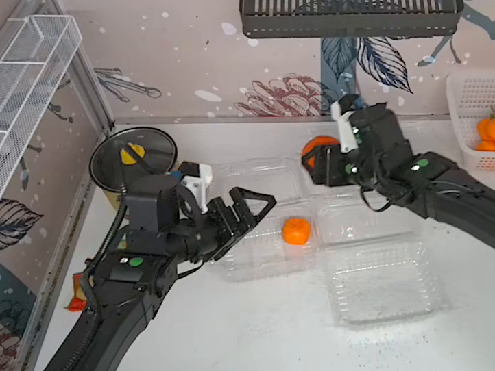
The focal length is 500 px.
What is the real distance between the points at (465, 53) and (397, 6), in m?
0.202
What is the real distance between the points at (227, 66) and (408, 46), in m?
0.420
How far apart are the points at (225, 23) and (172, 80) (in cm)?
20.9
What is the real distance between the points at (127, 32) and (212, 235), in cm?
61.2
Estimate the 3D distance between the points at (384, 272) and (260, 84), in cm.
53.8
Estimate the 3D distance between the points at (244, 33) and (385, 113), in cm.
37.7
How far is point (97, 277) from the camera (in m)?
0.572
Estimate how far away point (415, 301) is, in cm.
92.6
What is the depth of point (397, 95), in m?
1.240
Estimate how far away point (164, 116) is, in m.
1.263
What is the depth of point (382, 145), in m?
0.681
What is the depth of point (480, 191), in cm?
59.9
